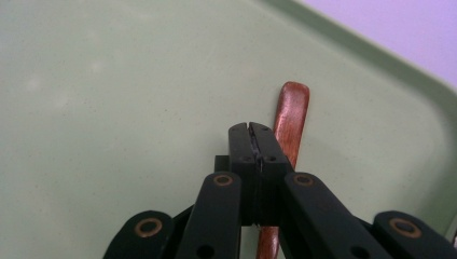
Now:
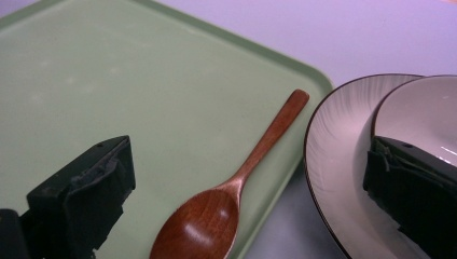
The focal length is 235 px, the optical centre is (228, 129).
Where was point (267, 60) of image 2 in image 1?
[349, 55]
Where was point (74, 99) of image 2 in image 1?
[41, 120]
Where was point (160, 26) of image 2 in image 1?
out of view
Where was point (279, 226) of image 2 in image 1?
out of view
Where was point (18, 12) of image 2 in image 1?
out of view
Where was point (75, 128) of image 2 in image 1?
[44, 176]
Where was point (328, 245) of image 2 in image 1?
out of view
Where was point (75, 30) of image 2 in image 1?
out of view
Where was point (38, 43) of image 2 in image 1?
out of view
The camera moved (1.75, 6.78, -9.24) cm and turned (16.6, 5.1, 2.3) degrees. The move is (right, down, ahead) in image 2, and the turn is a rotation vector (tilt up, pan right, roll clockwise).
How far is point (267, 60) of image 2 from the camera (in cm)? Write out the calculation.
Match in image 1: (349, 55)
Lens distortion: small
Without the rotation = (349, 55) rotated by (-16.6, -5.1, -2.3) degrees = (317, 123)
Shift in y = 123 - 60 = 63 px
Pixels from centre = 123 - 129 = -6 px
Depth = (focal length * move down - pixels from centre * move ahead) / shift = (235 * 6.78 - (-6) * (-9.24)) / 63 = (1593.3 - 55.44) / 63 = 1537.86 / 63 = 24.4 cm
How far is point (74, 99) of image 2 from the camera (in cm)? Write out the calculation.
Match in image 1: (41, 120)
Lens distortion: small
Without the rotation = (41, 120) rotated by (-16.6, -5.1, -2.3) degrees = (-3, 201)
Shift in y = 201 - 99 = 102 px
Pixels from centre = 201 - 129 = 72 px
Depth = (focal length * move down - pixels from centre * move ahead) / shift = (235 * 6.78 - 72 * (-9.24)) / 102 = (1593.3 - (-665.28)) / 102 = 2258.58 / 102 = 22.1 cm
